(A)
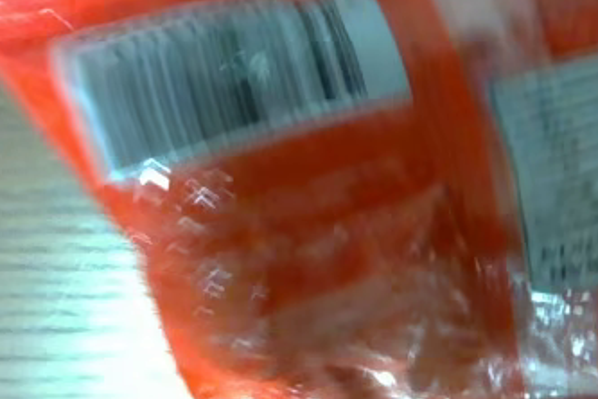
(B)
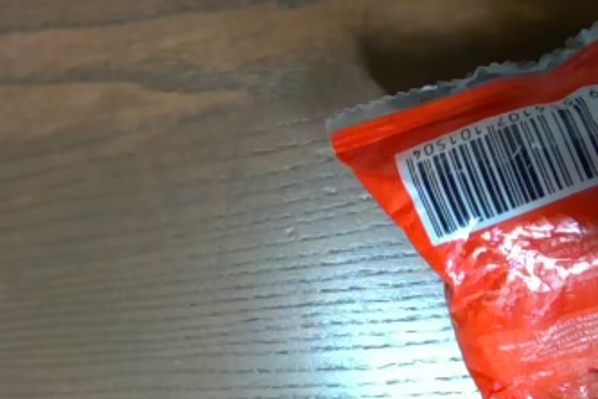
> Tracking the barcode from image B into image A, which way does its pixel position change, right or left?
left
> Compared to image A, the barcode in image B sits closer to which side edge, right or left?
right
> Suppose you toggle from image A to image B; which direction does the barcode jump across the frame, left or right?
right
